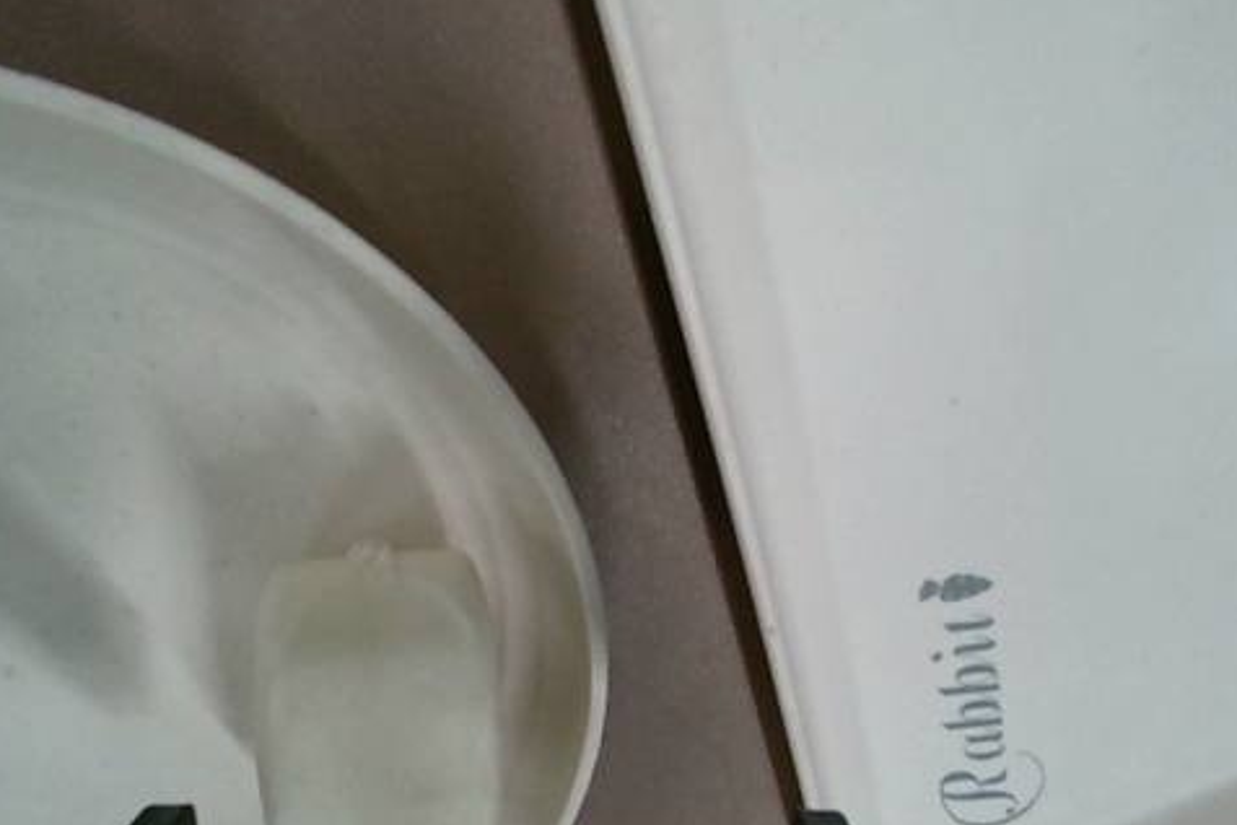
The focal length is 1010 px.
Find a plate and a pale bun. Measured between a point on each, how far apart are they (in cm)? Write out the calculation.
Plate: pixel (29, 426), depth ≈ 15.4 cm
Pale bun: pixel (382, 751), depth ≈ 15.6 cm
Offset across the image ≈ 7.4 cm
Depth offset = 15.6 − 15.4 = 0.2 cm
Straight-line distance = √(offset across the image² + depth offset²) = √(7.4² + 0.2²) = 7.4 cm
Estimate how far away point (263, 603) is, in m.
0.17
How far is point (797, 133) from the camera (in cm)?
15.5
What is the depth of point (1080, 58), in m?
0.16
